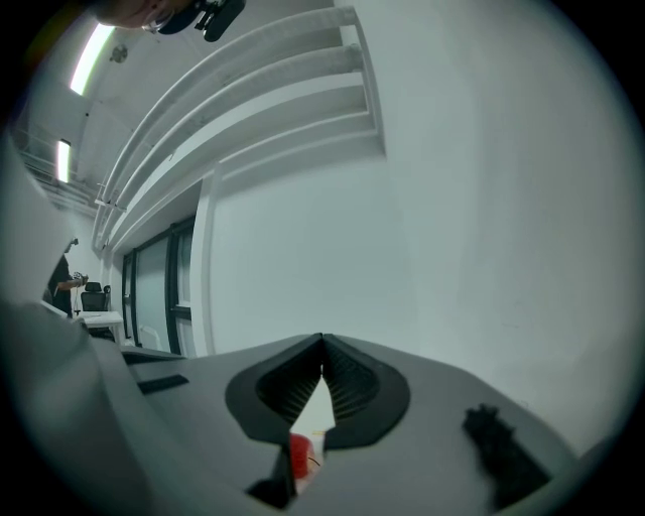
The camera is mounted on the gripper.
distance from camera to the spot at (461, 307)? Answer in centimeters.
About 22.5 centimeters.
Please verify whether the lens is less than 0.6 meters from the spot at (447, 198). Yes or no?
Yes.
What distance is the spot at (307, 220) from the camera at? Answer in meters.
About 0.589 meters.
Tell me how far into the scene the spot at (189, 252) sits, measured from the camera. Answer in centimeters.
About 111.2 centimeters.
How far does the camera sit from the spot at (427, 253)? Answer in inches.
About 14.2 inches.
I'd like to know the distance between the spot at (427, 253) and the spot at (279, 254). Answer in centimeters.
About 50.9 centimeters.
